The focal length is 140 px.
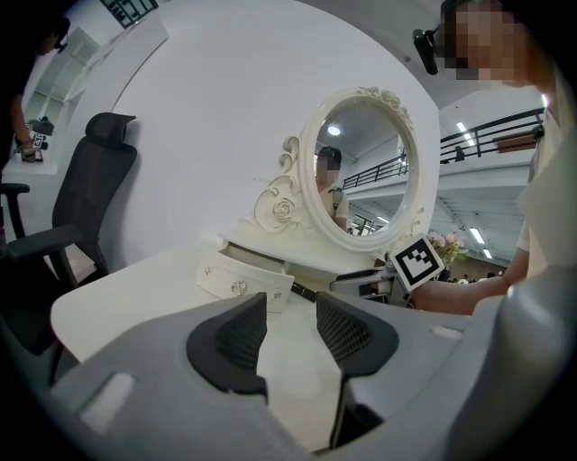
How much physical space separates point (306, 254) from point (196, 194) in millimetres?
431

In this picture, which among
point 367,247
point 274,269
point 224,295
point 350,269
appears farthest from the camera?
point 367,247

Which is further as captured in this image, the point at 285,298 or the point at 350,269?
the point at 350,269

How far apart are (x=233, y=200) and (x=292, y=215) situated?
20.5cm

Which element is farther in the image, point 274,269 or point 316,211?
point 316,211

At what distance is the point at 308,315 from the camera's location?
0.26 meters

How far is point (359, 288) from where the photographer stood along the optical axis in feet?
0.71

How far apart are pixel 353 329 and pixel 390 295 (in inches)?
7.37

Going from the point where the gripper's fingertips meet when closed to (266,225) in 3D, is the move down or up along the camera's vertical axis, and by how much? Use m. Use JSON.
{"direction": "up", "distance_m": 0.063}

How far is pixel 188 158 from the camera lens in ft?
1.29

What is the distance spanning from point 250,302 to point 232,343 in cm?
2.9

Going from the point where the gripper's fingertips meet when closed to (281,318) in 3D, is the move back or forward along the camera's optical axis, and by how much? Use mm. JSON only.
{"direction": "forward", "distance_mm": 113}

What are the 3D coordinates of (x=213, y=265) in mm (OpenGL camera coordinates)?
(-133, -63, -212)

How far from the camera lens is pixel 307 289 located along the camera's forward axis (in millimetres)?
320

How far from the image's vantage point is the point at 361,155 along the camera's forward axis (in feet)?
1.51

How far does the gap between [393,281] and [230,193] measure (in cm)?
48.5

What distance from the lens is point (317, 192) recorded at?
405 mm

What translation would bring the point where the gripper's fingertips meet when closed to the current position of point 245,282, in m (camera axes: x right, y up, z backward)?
(-0.082, -0.036, -0.102)

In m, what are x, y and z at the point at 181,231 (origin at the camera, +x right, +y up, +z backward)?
(-0.402, -0.012, -0.426)

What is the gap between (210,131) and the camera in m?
0.39

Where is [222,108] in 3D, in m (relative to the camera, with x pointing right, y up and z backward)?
(-0.255, 0.451, -0.379)

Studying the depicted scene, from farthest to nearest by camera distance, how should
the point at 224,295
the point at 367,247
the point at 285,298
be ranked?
the point at 367,247, the point at 285,298, the point at 224,295

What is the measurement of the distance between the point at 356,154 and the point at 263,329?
1.925 ft

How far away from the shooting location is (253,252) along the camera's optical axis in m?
0.32

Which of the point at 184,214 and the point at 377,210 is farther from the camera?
the point at 377,210

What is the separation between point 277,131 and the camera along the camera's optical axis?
40.9cm

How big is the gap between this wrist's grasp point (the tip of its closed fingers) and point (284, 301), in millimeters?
148
